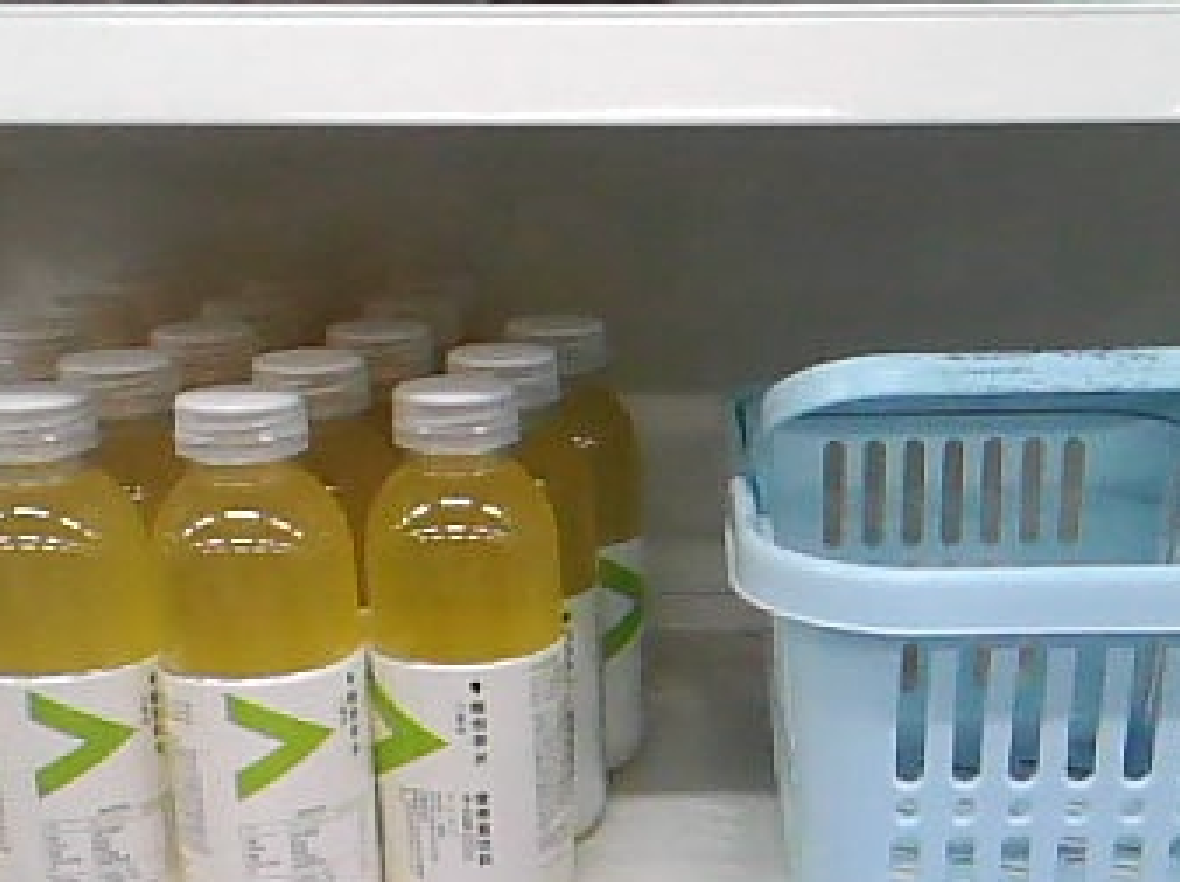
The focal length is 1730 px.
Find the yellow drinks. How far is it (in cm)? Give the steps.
Position in the image: (264, 649)
Endpoints: (158, 682), (364, 664)
Span in the image = sqrt((364 - 158)^2 + (682 - 664)^2) = 207 px
True span: about 6.3 cm
Depth = focal length * true span / span in the image = 1730 * 6.3 / 207 = 52.7 cm
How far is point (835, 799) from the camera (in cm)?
51.6
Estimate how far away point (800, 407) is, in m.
0.480
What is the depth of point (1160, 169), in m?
0.817
